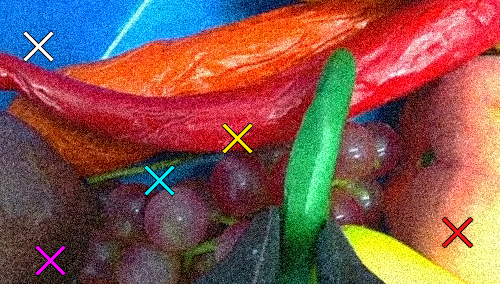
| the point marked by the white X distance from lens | 17.9cm |
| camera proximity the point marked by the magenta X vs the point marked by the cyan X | The point marked by the magenta X |
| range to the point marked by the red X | 15.3cm |
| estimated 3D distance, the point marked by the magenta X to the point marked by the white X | 7.9cm |
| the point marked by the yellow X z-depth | 16.0cm |
